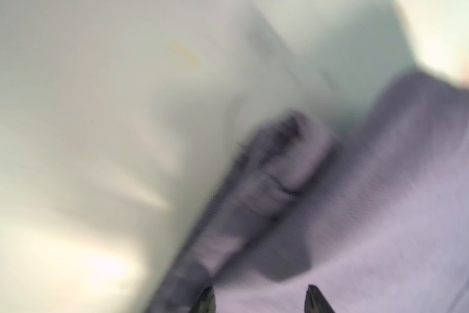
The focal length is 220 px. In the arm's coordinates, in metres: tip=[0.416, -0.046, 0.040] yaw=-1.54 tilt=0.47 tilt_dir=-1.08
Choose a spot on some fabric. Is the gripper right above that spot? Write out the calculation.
Fabric: pixel (413, 251)
Going straight down, the gripper lands at: (247, 270)
Gap right in the image ≈ 0.111 m
Gap up in the image ≈ -0.016 m, after correcting for the viewing angle (in raw pixels, the point is above the landing spot)
Image right, in the arm's axes = (cos(yaw), sin(yaw)) = (cos(-1.54), sin(-1.54)) = (0.031, -1.000)
Image up, in the arm's axes = (-sin(yaw), cos(yaw)) = (1.000, 0.031)
Move = gap right × image right + gap up × image up = 0.111 × (0.031, -1.000) + (-0.016) × (1.000, 0.031) = (-0.013, -0.111) m
Goal = tip + move = (0.416, -0.046) + (-0.013, -0.111) = (0.403, -0.157) m
Length of the move = √((-0.013)² + (-0.111)²) = 0.112 m
Lined up (within 0.02 m)? 0.112 ≥ 0.02, so no
